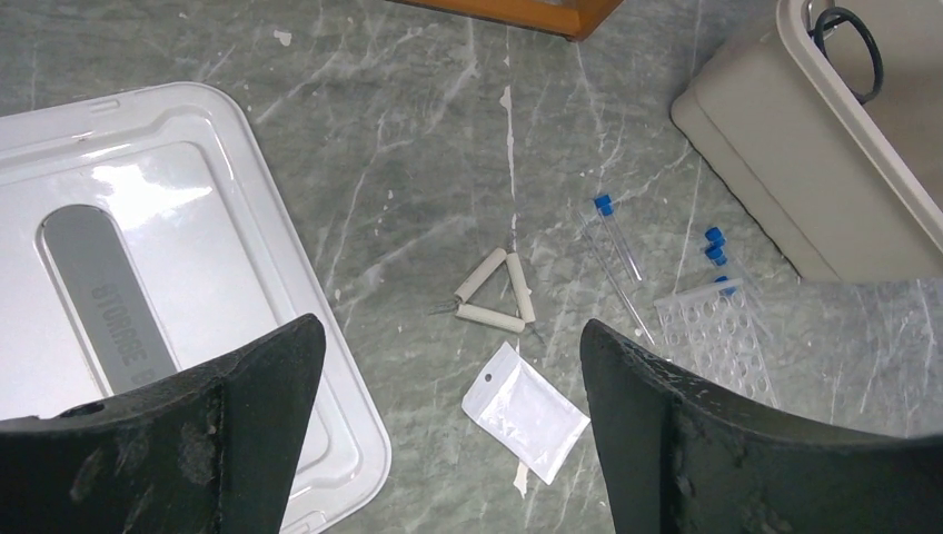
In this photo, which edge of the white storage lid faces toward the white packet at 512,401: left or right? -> Right.
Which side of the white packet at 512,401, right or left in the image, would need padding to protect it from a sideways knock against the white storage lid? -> Left.
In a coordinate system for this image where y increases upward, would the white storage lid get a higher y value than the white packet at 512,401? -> Yes.
